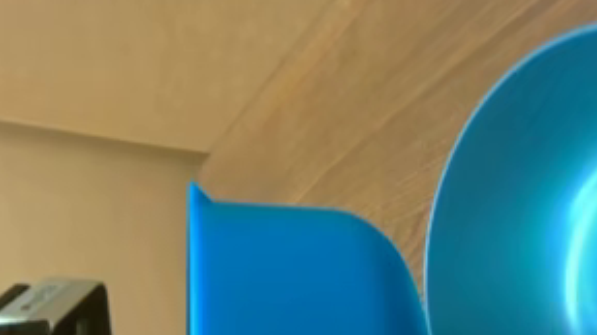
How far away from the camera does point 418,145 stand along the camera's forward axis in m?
0.51

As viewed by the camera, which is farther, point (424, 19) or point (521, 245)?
point (424, 19)

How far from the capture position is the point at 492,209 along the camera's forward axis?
0.31m

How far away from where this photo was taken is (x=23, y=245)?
838 mm

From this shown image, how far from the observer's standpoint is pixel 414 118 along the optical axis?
51.8 centimetres

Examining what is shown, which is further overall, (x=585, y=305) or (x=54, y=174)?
(x=54, y=174)

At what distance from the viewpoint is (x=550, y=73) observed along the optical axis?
26.8 centimetres

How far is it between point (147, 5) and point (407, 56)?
27.4 cm

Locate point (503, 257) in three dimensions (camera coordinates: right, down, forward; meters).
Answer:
(0.093, 0.042, 0.312)

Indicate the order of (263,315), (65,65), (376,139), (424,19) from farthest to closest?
(65,65)
(376,139)
(424,19)
(263,315)

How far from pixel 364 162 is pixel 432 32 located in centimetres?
12.1

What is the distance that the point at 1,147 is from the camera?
860 millimetres

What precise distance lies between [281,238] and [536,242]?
0.21 m

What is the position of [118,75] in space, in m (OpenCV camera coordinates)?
(-0.209, -0.106, 0.778)

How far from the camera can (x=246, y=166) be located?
0.83 meters

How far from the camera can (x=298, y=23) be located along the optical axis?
703 mm

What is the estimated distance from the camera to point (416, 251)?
492 millimetres

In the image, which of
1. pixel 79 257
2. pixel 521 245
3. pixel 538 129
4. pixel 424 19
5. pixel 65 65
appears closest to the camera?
pixel 538 129

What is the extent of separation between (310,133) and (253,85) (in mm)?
157

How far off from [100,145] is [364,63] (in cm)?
46.9

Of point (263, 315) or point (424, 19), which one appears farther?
point (424, 19)

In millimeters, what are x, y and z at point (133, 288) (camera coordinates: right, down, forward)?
(-224, 164, 884)

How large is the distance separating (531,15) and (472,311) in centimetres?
20.1
